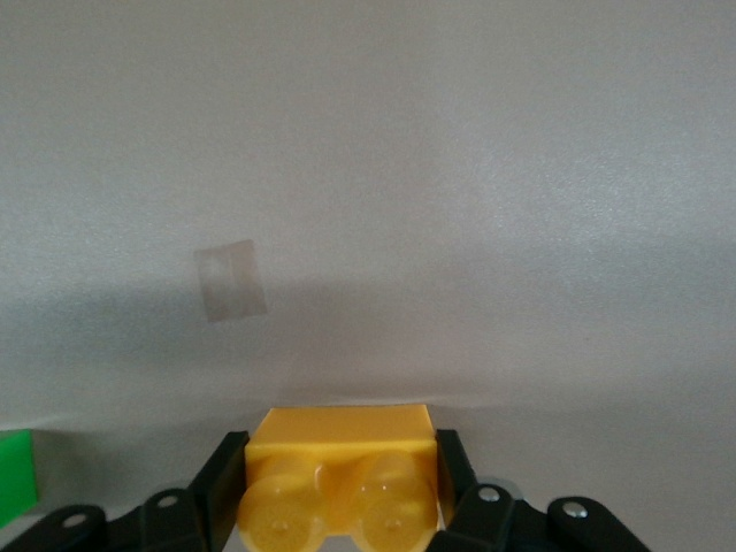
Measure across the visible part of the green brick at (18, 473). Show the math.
Real size ≈ 3.1 cm
Opposite edges: (18, 431), (18, 515)
Size in pixels = 515 - 431 = 84 px
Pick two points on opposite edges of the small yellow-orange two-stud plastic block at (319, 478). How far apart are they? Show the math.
Real size ≈ 6.0 cm
Opposite edges: (246, 478), (436, 478)
Size in pixels = 436 - 246 = 190 px
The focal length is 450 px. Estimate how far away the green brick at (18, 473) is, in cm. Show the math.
Depth = focal length · real size / size in pixels = 450 · 3.1 / 84 = 16.6 cm
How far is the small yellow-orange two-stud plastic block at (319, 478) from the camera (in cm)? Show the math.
Depth = focal length · real size / size in pixels = 450 · 6.0 / 190 = 14.2 cm
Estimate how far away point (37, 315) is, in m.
0.17
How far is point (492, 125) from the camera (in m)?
0.17
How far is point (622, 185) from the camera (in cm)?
17.4
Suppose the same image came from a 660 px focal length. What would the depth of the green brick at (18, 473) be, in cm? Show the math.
Depth = focal length · real size / size in pixels = 660 · 3.1 / 84 = 24.4 cm
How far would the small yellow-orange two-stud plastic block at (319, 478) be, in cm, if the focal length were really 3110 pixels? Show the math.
Depth = focal length · real size / size in pixels = 3110 · 6.0 / 190 = 98.2 cm
